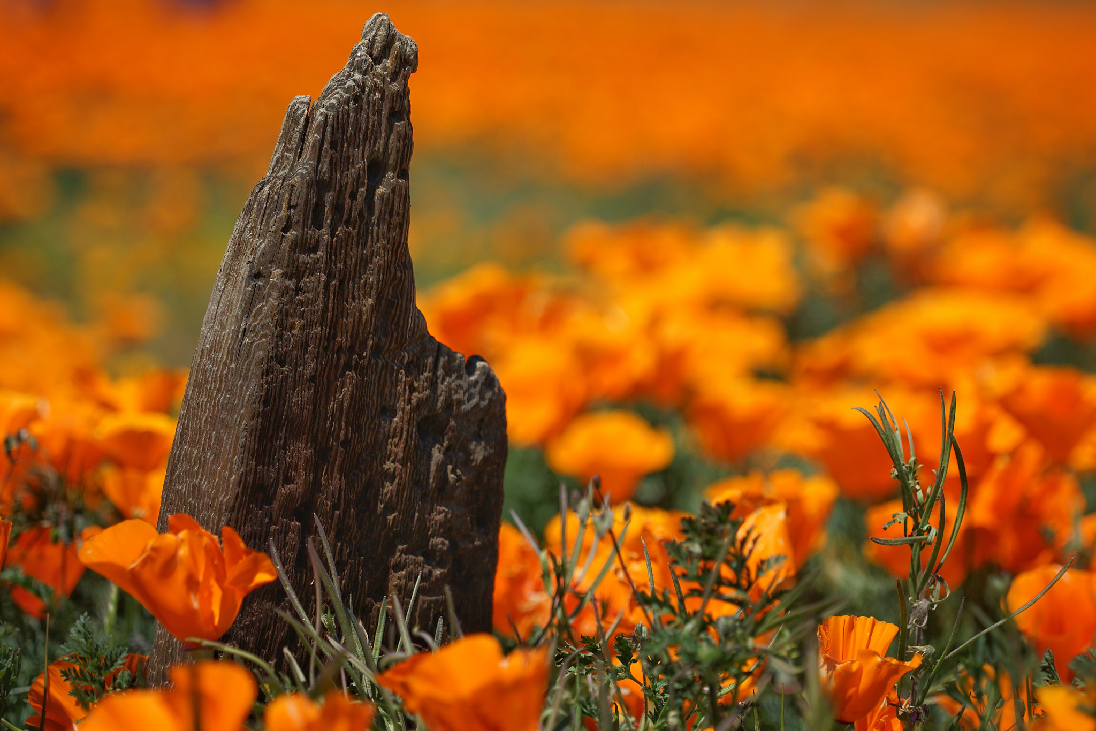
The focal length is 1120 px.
How big is the cupped poppy bloom at pixel (x=181, y=572) along its longest side?
Answer:
4.9 cm
